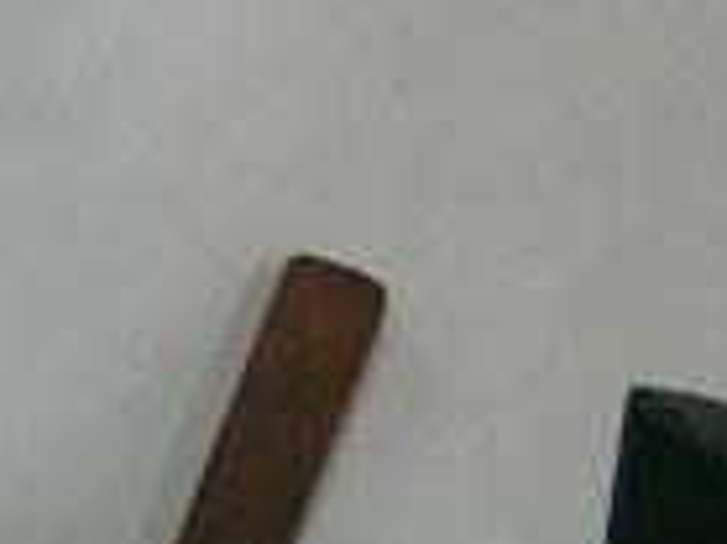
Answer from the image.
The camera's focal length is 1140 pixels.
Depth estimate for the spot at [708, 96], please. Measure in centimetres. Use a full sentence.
The camera sees the spot at [708, 96] at a depth of 22.0cm.

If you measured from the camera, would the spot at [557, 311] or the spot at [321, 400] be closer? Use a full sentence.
Weighing the spot at [557, 311] against the spot at [321, 400] for camera distance, the nearer is the spot at [321, 400].

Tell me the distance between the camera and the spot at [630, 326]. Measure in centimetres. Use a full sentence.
The estimated depth of the spot at [630, 326] from the camera is 19.5cm.

